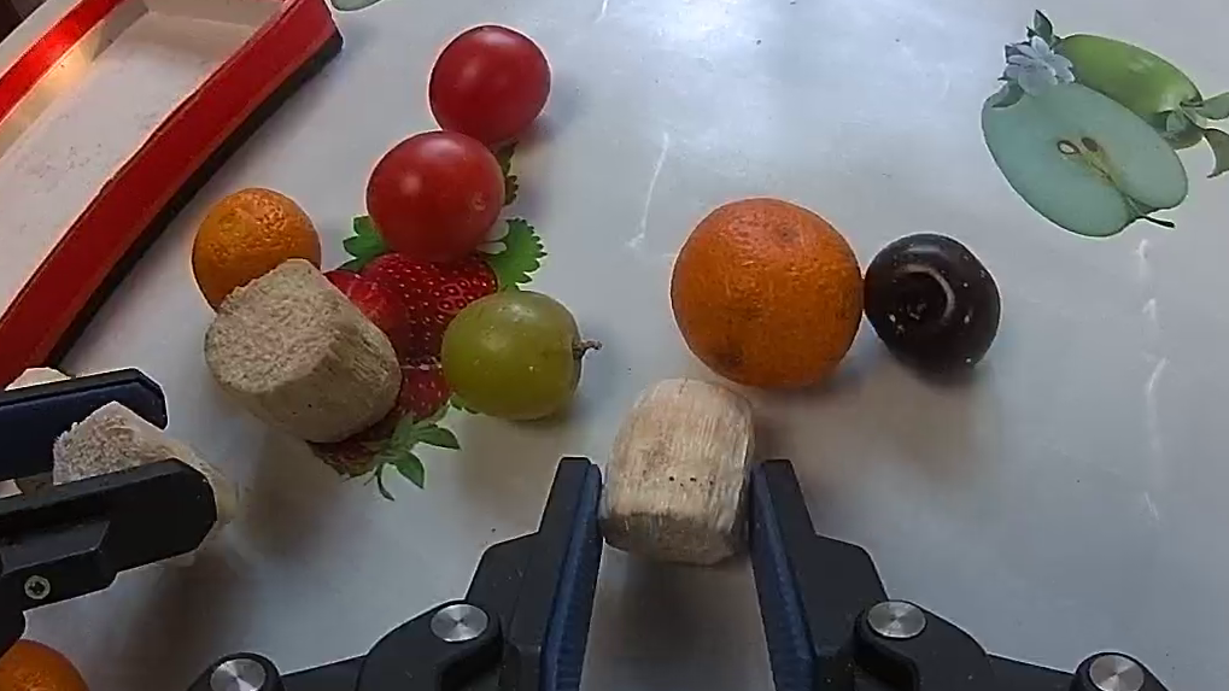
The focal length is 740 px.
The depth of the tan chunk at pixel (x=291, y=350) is 13.4 centimetres.
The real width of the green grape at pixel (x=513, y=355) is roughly 2.7 centimetres.
